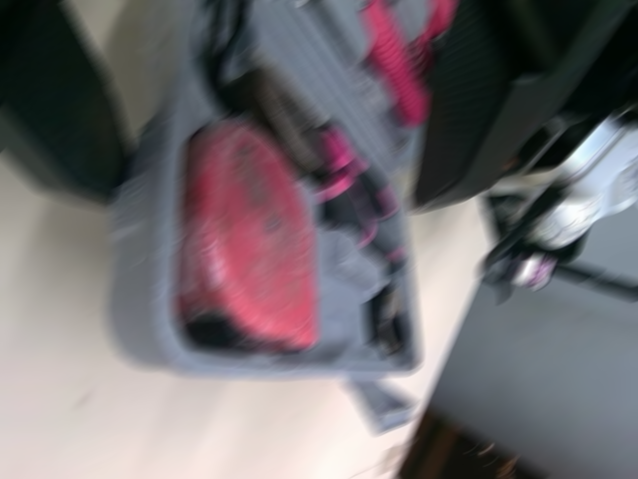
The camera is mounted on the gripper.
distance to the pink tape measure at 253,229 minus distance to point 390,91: -13.8 cm
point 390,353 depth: 16.6 cm
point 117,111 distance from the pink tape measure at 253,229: 3.9 cm
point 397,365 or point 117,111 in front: Point 117,111
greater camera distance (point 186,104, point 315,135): Point 315,135
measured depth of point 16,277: 11.4 cm
